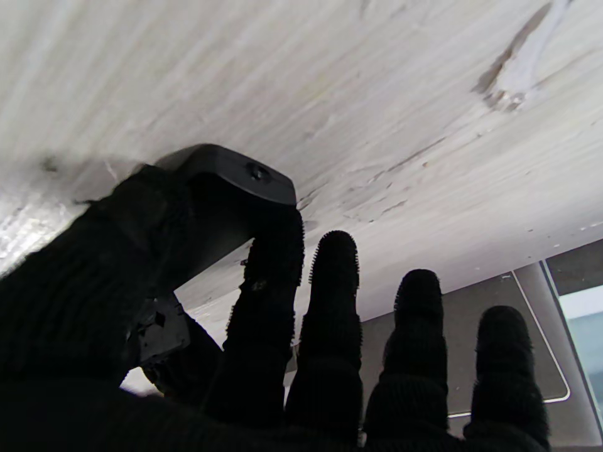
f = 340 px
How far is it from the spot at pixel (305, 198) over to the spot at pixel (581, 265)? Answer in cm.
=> 42.5
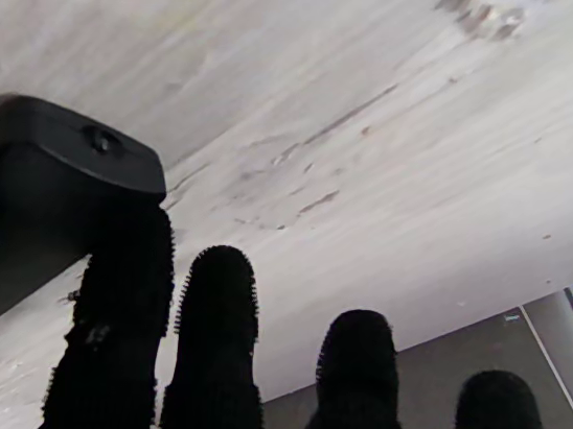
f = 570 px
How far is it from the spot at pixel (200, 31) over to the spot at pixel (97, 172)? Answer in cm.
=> 3.0
